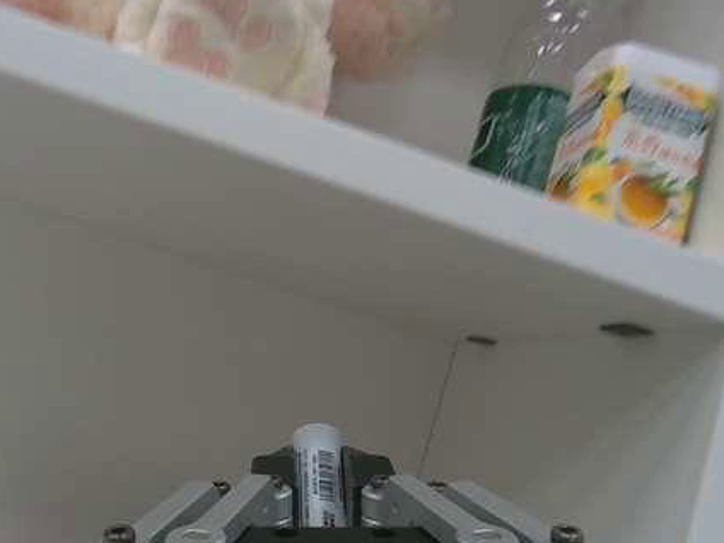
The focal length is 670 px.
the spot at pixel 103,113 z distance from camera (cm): 18.5
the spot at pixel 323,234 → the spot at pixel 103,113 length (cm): 9.5
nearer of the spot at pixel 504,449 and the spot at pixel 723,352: spot at pixel 723,352
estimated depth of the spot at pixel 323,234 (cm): 25.4
